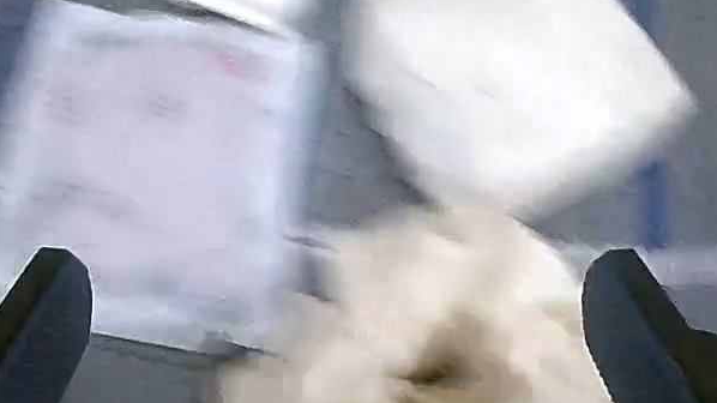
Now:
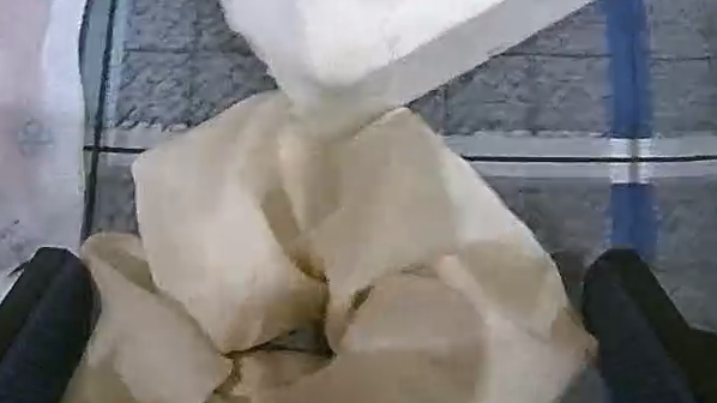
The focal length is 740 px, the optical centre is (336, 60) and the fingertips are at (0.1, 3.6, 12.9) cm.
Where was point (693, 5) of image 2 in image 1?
[698, 165]
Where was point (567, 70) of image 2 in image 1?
[609, 203]
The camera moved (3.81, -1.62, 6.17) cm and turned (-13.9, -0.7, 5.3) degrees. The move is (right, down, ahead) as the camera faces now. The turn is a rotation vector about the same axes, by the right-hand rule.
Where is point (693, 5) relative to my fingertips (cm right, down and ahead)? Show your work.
Same point in image 1: (698, 165)
Lens distortion: too large to triangulate
Depth by eye ≈ 14.0 cm
Right of the camera ≈ 7.4 cm
Down from the camera ≈ -1.1 cm
Offset = (right, down, depth) − fingertips = (7.4, -1.1, 14.0) − (0.1, 3.6, 12.9) = (7.3, -4.7, 1.1) cm
Between the fingers? no
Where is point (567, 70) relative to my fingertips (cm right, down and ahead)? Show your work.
Same point in image 1: (609, 203)
Lens distortion: too large to triangulate
Depth by eye ≈ 13.7 cm
Right of the camera = (x − centre x) × depth ÷ focal length = (567 − 336) × 13.7 ÷ 740 = 4.3 cm
Down from the camera = (y − centre y) × depth ÷ focal length = (70 − 60) × 13.7 ÷ 740 = 0.2 cm
Offset = (right, down, depth) − fingertips = (4.3, 0.2, 13.7) − (0.1, 3.6, 12.9) = (4.2, -3.4, 0.8) cm
Between the fingers? no
